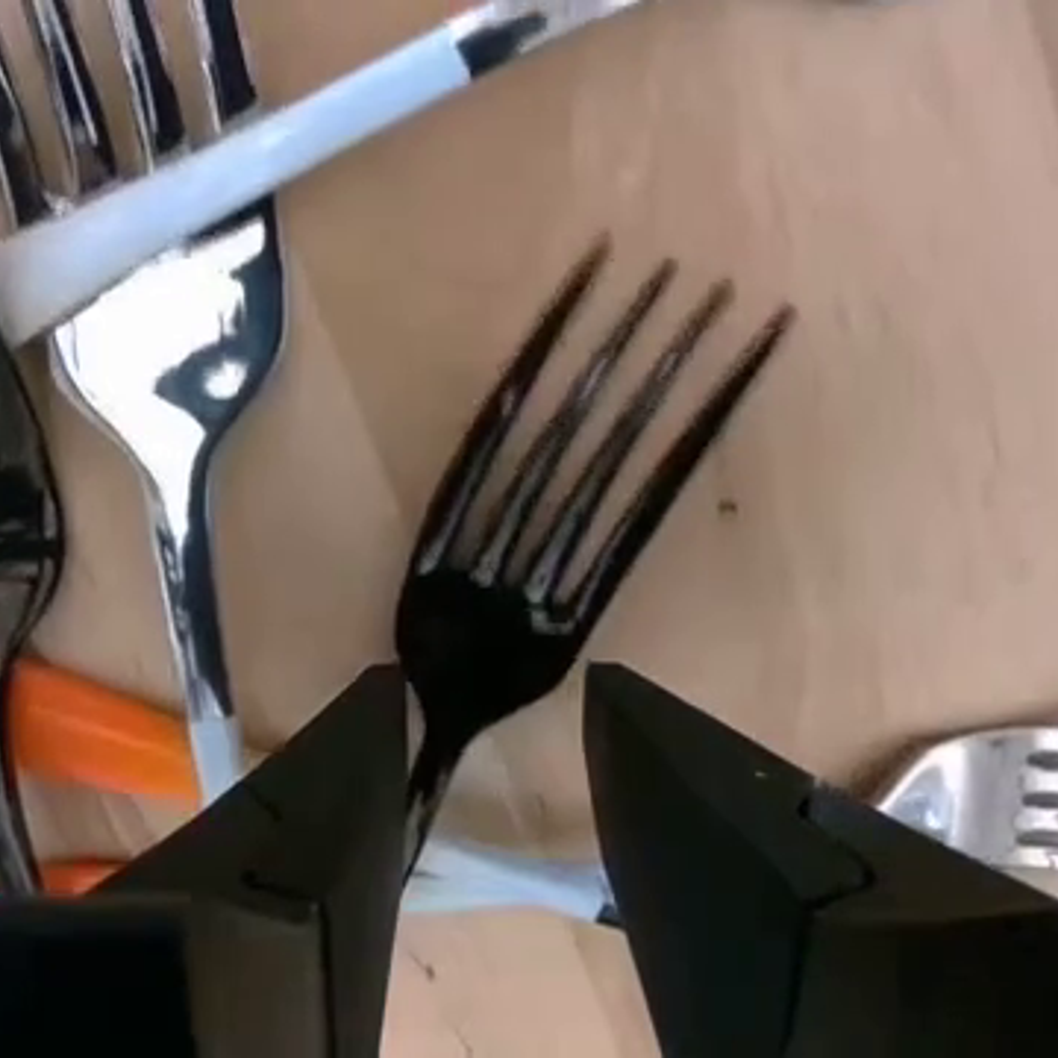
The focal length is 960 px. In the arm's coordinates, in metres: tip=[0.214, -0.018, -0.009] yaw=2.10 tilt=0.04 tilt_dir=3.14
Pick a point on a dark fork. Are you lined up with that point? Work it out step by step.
Dark fork: at (495, 630)
Where the gripper would land: (511, 695)
Gap right in the picture ≈ -0.002 m
Gap up in the picture ≈ 0.008 m
Picture right, in the arm's axes = (cos(yaw), sin(yaw)) = (cos(2.10), sin(2.10)) = (-0.505, 0.863)
Picture up, in the arm's axes = (-sin(yaw), cos(yaw)) = (-0.863, -0.505)
Move = gap right × picture right + gap up × picture up = -0.002 × (-0.505, 0.863) + 0.008 × (-0.863, -0.505) = (-0.006, -0.006) m
New position = tip + move = (0.214, -0.018) + (-0.006, -0.006) = (0.208, -0.024) m
Length of the move = √((-0.006)² + (-0.006)²) = 0.008 m
Lined up (within 0.02 m)? 0.008 < 0.02, so yes
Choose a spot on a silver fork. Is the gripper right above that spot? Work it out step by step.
Silver fork: at (168, 324)
Where the gripper would land: (511, 695)
Gap right in the picture ≈ -0.034 m
Gap up in the picture ≈ 0.042 m
Picture right, in the arm's axes = (cos(yaw), sin(yaw)) = (cos(2.10), sin(2.10)) = (-0.505, 0.863)
Picture up, in the arm's axes = (-sin(yaw), cos(yaw)) = (-0.863, -0.505)
Move = gap right × picture right + gap up × picture up = -0.034 × (-0.505, 0.863) + 0.042 × (-0.863, -0.505) = (-0.019, -0.051) m
New position = tip + move = (0.214, -0.018) + (-0.019, -0.051) = (0.195, -0.069) m
Length of the move = √((-0.019)² + (-0.051)²) = 0.054 m
Lined up (within 0.02 m)? 0.054 ≥ 0.02, so no
